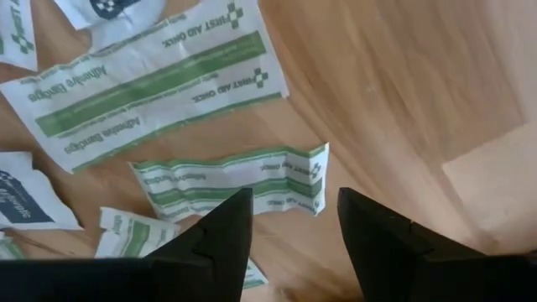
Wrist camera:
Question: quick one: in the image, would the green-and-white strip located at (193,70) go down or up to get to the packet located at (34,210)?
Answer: Down

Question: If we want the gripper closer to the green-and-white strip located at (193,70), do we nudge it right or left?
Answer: Left

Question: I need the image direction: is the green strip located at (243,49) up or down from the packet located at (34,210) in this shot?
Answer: Up

